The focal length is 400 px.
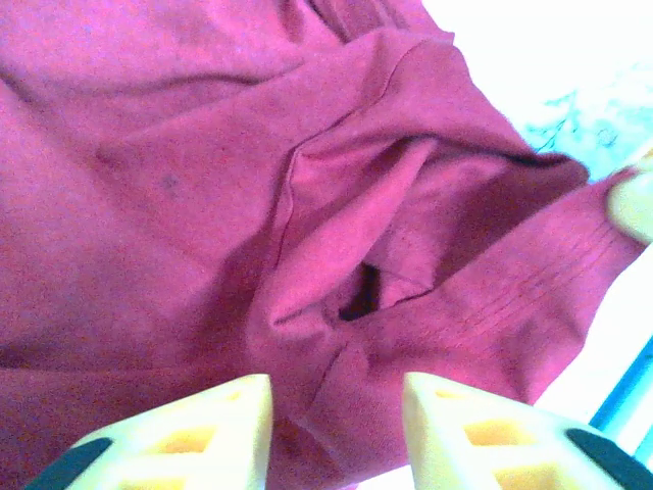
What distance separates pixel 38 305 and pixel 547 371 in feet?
0.60

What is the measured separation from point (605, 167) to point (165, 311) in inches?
10.42

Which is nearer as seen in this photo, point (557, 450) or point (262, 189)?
point (557, 450)

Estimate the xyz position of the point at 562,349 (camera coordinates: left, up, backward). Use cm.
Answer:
(-8.1, -3.6, -13.8)

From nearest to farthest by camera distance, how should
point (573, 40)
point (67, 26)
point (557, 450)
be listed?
point (557, 450) < point (67, 26) < point (573, 40)

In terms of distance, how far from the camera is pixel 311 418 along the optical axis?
11.8cm

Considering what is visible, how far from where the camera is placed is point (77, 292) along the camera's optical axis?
0.489ft

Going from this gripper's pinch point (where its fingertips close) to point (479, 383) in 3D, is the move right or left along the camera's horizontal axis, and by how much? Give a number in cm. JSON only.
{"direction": "right", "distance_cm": 5.0}

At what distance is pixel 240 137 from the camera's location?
0.17 metres

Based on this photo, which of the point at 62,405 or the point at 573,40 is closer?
the point at 62,405

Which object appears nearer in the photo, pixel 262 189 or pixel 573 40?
pixel 262 189

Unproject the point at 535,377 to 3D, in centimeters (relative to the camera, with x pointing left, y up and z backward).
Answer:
(-7.1, -4.6, -13.7)

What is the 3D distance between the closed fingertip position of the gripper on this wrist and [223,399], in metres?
0.03

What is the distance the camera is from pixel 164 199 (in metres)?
0.17

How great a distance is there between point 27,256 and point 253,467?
0.13 meters

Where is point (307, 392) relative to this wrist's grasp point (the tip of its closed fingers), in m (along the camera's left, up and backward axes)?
(0.009, -0.010, -0.025)

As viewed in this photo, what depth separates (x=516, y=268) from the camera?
0.469 ft

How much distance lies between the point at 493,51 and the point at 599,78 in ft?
0.26

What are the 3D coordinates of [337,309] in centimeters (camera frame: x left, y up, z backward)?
(-0.3, -2.8, -17.2)

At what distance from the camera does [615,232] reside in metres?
0.13

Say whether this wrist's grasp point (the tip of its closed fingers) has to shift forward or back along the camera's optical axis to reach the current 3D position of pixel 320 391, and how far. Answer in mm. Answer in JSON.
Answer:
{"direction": "forward", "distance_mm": 26}

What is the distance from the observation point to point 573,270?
0.14m

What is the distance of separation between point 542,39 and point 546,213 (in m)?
0.21

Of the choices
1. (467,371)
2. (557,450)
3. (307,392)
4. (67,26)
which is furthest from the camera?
(67,26)

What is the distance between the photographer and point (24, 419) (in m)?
0.13

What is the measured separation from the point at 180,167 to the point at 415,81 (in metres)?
0.11

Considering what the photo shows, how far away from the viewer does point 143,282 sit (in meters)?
0.16
